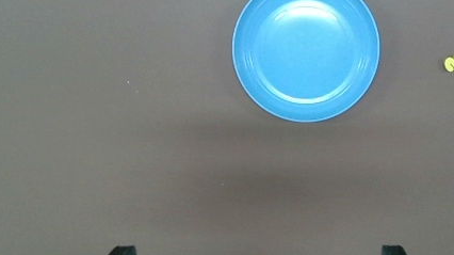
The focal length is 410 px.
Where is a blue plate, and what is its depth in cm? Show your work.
Position in the image: (306, 50)
Edge pixels: (232, 48), (378, 48)
Apparent size = 378 − 232 = 146 px
Real size ≈ 19.6 cm
Depth = focal length × real size ÷ apparent size = 410 × 19.6 ÷ 146 = 55.0 cm
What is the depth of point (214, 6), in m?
0.571
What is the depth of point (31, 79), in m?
0.594
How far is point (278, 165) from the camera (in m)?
0.607
